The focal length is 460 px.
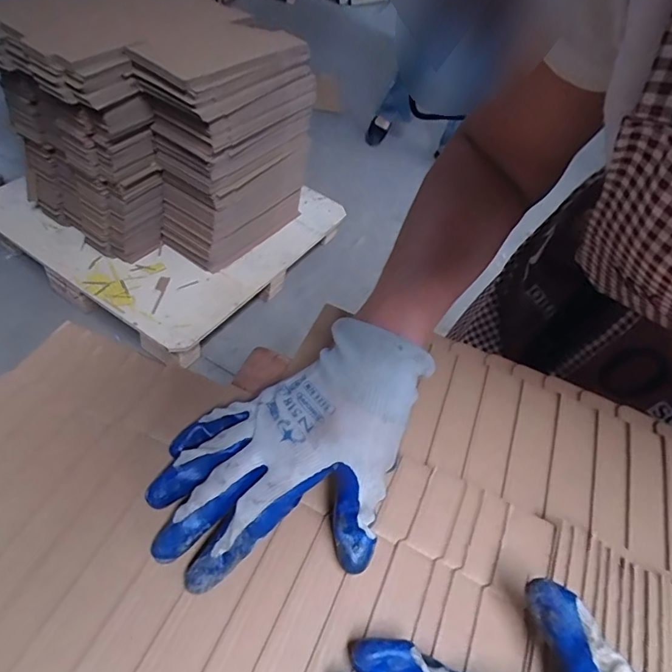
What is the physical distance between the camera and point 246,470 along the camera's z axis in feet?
0.855

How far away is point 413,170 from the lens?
227.8 centimetres

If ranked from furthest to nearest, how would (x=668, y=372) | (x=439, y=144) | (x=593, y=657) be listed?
(x=439, y=144)
(x=668, y=372)
(x=593, y=657)

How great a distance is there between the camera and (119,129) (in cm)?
101.4

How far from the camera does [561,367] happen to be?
49.9 centimetres

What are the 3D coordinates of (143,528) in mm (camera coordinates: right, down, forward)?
(-117, 116, 273)

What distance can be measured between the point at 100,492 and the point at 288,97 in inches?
47.78

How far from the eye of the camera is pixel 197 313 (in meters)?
1.195

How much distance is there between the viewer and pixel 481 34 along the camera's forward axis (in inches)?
78.10

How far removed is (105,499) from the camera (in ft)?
0.917

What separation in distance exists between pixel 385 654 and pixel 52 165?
1.327 meters

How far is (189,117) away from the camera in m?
0.993

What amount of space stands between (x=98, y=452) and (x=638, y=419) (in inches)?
16.75

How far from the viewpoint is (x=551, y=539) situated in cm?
30.4

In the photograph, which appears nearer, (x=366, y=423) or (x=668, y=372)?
(x=366, y=423)

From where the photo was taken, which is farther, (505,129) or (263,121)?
(263,121)

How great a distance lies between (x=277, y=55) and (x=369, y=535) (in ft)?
3.974

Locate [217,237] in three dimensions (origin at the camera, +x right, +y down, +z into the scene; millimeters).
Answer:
(-327, -268, 1236)

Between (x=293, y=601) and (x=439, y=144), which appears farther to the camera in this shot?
(x=439, y=144)

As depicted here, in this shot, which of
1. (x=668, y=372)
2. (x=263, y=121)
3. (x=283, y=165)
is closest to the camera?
(x=668, y=372)

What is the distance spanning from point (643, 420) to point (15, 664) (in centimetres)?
46.6

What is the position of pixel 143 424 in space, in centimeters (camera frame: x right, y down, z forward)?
(-13.7, 6.3, 31.9)
